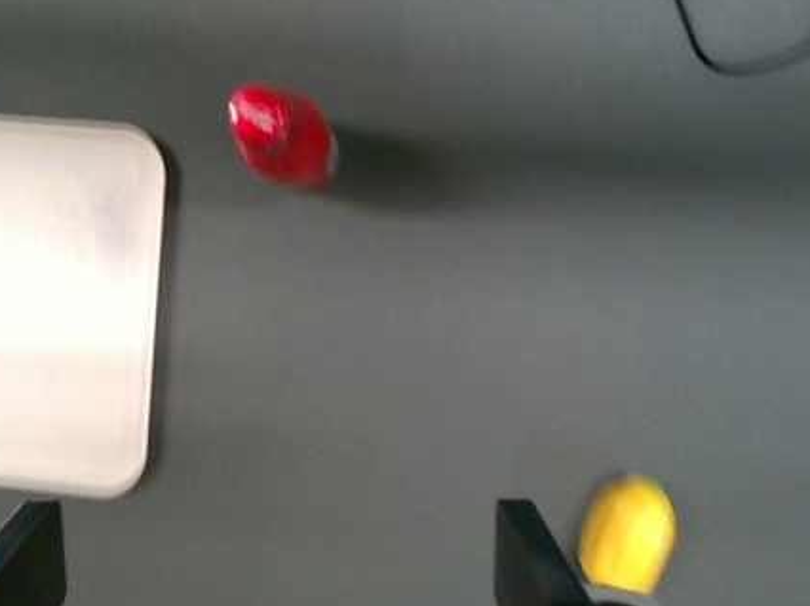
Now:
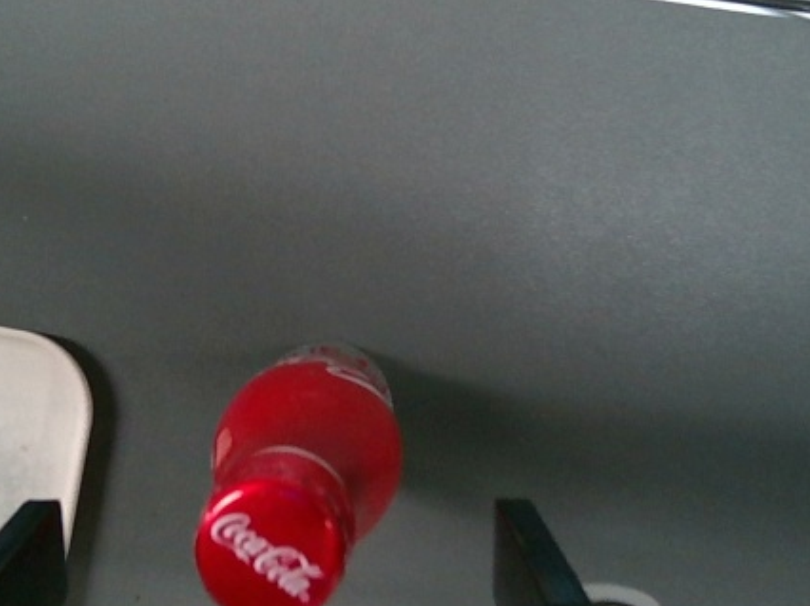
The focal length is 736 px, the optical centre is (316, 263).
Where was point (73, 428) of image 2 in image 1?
[154, 186]
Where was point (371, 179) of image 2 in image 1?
[316, 20]
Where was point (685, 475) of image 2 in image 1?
[515, 178]
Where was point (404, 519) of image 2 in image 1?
[352, 219]
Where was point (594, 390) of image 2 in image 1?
[458, 132]
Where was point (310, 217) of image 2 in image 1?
[282, 47]
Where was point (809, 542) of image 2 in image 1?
[590, 209]
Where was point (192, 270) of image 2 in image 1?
[215, 86]
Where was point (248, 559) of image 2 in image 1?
[246, 115]
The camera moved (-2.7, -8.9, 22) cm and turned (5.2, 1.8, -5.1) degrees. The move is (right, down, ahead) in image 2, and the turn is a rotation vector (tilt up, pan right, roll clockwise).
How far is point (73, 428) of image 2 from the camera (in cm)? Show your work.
Match in image 1: (154, 186)
Lens distortion: small
With the camera's turn undone = (154, 186) rotated by (-5.2, -1.8, 5.1) degrees = (135, 238)
Parallax in y = 238 - 428 = -190 px
Pixels from centre = 238 - 263 = -25 px
Depth = (focal length × move down - pixels from centre × move ahead) / parallax = (736 × (-8.9) - (-25) × 22) / (-190) = (-6550.4 - (-550)) / (-190) = -6000.4 / (-190) = 31.6 cm
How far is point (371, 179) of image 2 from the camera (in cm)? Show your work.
Match in image 1: (316, 20)
Lens distortion: small
With the camera's turn undone = (316, 20) rotated by (-5.2, -1.8, 5.1) degrees = (311, 92)
Parallax in y = 92 - 179 = -87 px
Pixels from centre = 92 - 263 = -171 px
Depth = (focal length × move down - pixels from centre × move ahead) / parallax = (736 × (-8.9) - (-171) × 22) / (-87) = (-6550.4 - (-3762)) / (-87) = -2788.4 / (-87) = 32.1 cm
